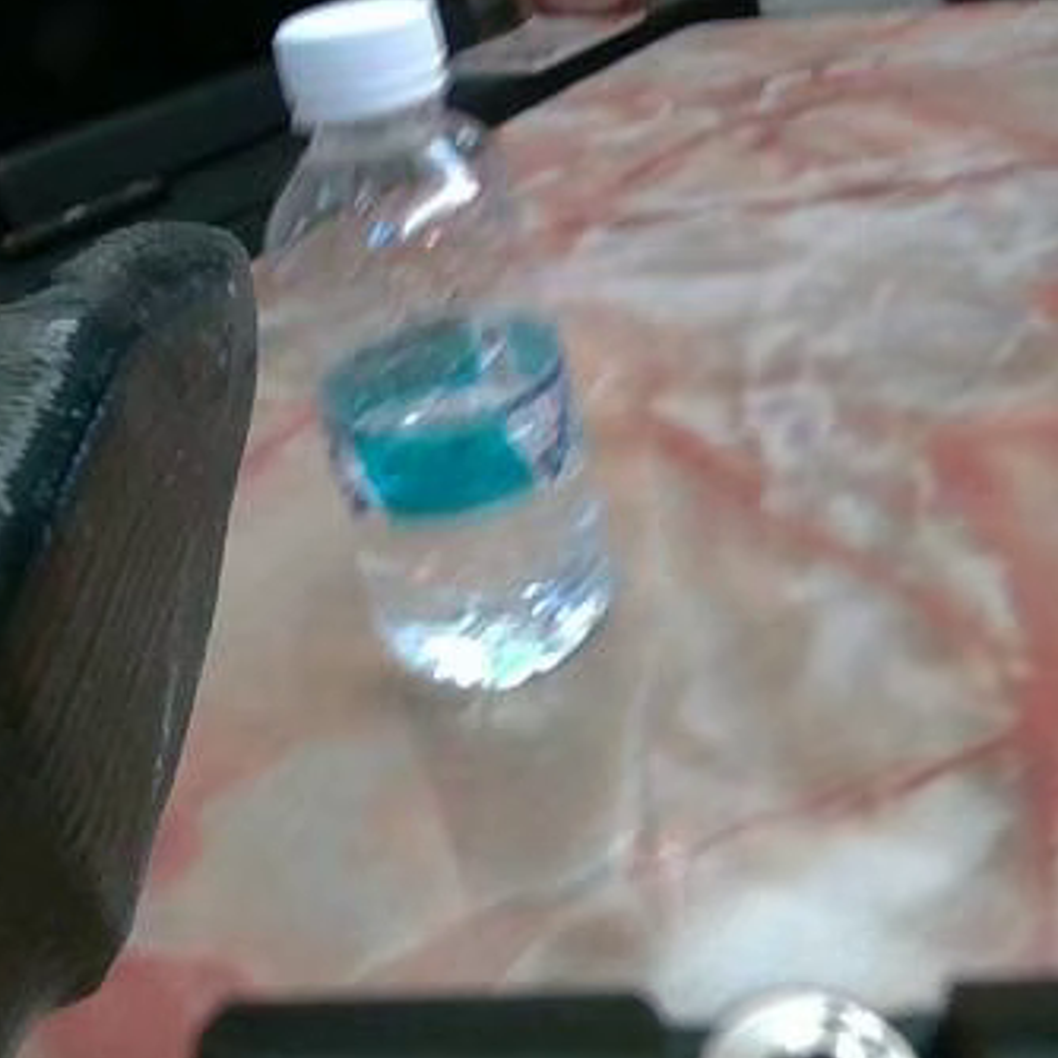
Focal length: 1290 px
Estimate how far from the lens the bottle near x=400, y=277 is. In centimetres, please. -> 24 cm
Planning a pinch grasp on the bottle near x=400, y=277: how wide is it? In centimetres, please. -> 5 cm
